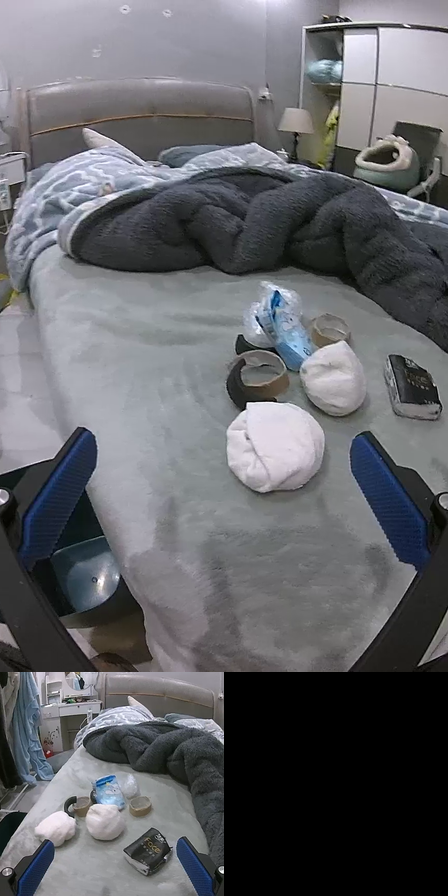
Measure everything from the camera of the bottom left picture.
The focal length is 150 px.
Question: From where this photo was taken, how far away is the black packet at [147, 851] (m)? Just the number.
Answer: 0.21

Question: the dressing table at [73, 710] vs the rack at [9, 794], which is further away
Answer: dressing table

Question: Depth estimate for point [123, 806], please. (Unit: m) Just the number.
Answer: 0.32

